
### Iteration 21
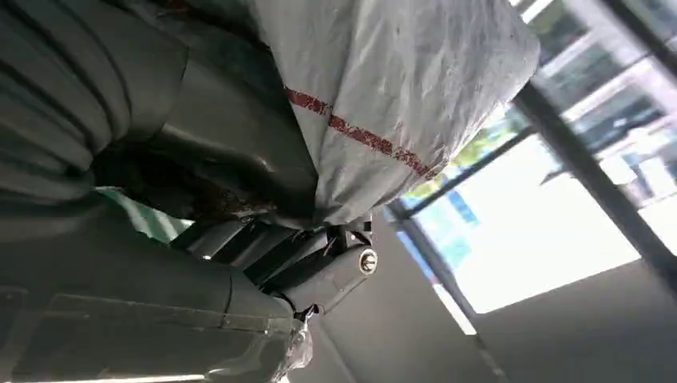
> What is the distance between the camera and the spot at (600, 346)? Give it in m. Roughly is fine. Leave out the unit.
1.6
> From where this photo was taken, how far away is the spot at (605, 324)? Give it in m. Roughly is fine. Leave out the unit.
1.6

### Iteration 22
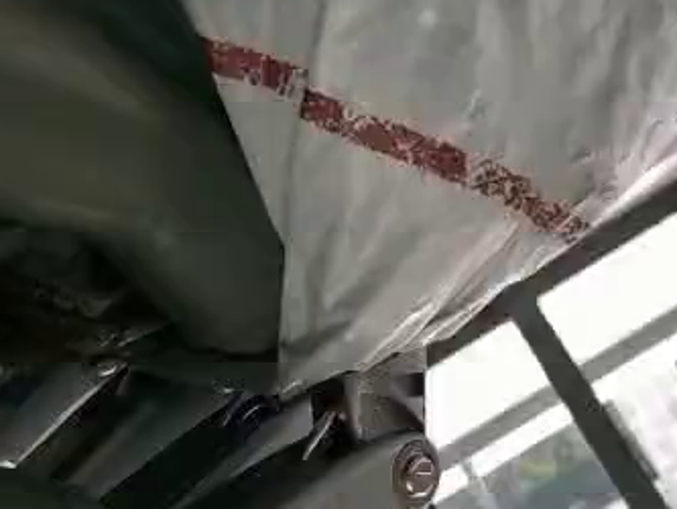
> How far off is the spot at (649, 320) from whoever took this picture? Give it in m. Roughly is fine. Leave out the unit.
2.1
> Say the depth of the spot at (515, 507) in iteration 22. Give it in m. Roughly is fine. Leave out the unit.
2.0
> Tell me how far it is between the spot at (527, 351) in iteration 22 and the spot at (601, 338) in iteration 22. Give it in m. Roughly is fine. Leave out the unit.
0.2
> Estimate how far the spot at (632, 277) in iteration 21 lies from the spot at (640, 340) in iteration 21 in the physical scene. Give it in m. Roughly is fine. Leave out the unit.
0.3
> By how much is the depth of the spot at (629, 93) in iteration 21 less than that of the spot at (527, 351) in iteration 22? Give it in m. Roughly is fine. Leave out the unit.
0.6
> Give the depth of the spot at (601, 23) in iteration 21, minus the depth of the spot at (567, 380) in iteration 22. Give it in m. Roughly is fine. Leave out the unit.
-0.5
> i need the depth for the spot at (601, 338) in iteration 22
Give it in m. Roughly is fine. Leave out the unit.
2.1
